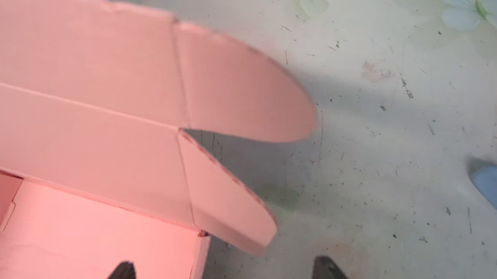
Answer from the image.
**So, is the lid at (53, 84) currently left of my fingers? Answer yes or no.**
Yes

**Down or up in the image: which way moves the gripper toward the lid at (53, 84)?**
Up

